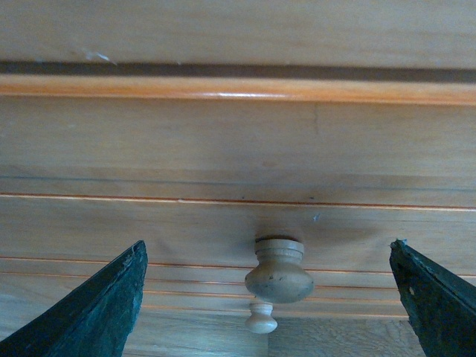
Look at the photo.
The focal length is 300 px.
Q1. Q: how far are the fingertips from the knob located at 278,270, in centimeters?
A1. Right now, the knob located at 278,270 is 0.9 centimeters from the gripper tips.

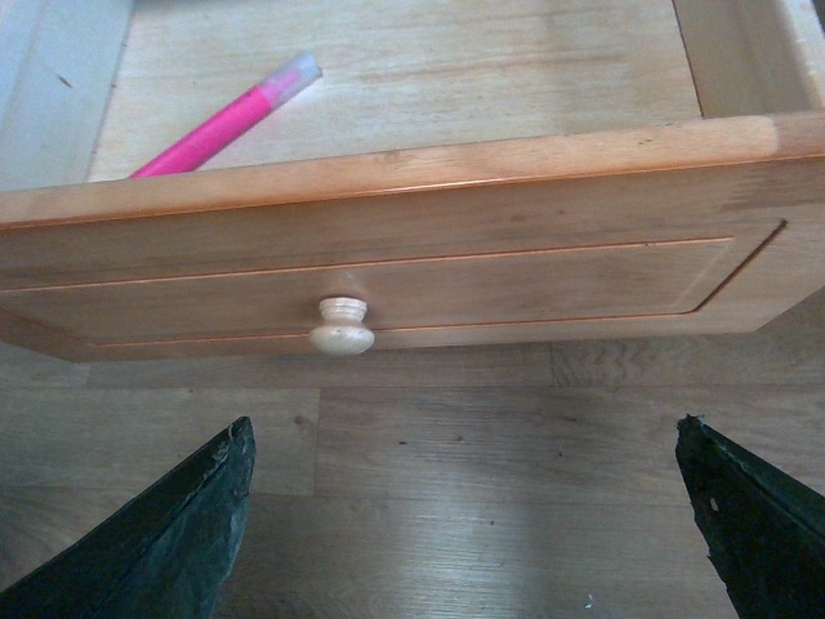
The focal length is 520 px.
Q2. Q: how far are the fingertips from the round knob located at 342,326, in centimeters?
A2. Right now, the round knob located at 342,326 is 9.8 centimeters from the gripper tips.

